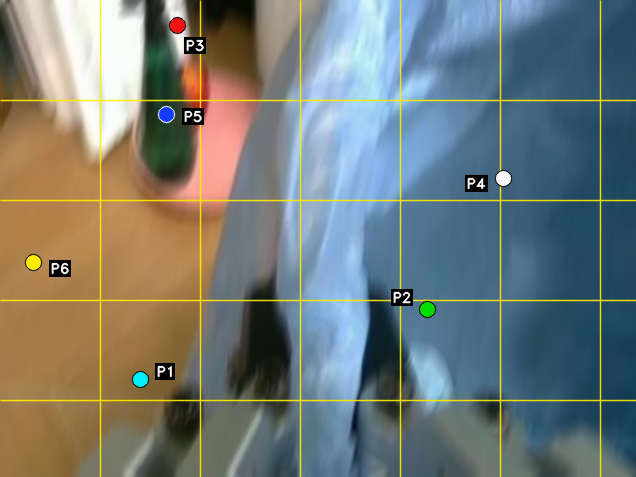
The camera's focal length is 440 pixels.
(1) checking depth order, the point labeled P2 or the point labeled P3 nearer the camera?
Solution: Pretty sure it's the point labeled P2.
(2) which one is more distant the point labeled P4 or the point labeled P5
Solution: It's the point labeled P5.
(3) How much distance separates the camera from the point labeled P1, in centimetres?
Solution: It's roughly 47.6 cm from the lens.
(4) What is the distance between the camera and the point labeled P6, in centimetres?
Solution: 52.8 cm.
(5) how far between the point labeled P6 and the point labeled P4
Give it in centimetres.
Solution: Close to 54.9 cm.
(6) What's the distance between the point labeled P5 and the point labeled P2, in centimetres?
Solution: Best guess: 42.7 cm.
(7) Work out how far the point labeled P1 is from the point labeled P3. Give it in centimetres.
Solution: Close to 39.1 cm.
